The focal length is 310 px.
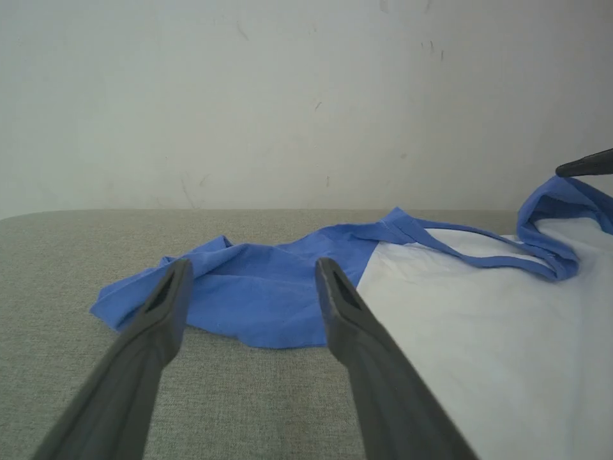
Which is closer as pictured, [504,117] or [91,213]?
[91,213]

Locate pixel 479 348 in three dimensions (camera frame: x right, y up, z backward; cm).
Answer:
(11.9, -8.2, -23.4)

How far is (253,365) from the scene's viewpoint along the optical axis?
21.1 centimetres

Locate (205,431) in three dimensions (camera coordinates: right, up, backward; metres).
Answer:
(-0.057, -0.115, -0.175)

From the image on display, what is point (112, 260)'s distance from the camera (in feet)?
0.995

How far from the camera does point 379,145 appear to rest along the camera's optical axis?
554 millimetres

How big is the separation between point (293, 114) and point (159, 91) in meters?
0.218

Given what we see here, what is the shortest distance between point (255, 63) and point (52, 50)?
12.49 inches

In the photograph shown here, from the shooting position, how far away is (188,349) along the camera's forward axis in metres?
0.216

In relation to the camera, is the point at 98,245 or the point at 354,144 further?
the point at 354,144

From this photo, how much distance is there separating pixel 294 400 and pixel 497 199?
58.1 cm

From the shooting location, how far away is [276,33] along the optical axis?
1.488 ft

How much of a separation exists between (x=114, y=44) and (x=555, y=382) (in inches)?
24.62

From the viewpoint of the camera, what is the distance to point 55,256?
1.011ft

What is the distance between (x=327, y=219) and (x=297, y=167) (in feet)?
0.591

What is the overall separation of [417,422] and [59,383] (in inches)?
9.13

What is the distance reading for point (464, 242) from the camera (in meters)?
0.345

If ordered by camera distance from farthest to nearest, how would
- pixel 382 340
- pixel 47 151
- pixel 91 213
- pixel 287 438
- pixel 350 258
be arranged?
1. pixel 47 151
2. pixel 91 213
3. pixel 350 258
4. pixel 287 438
5. pixel 382 340

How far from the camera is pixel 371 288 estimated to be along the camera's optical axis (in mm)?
286

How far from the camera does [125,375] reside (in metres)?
0.065

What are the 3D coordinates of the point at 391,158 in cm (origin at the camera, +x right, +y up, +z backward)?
(14.6, 12.4, -56.9)

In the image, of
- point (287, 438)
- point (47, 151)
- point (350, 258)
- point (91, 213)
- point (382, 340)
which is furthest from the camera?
point (47, 151)

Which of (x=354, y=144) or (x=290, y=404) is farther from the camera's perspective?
(x=354, y=144)
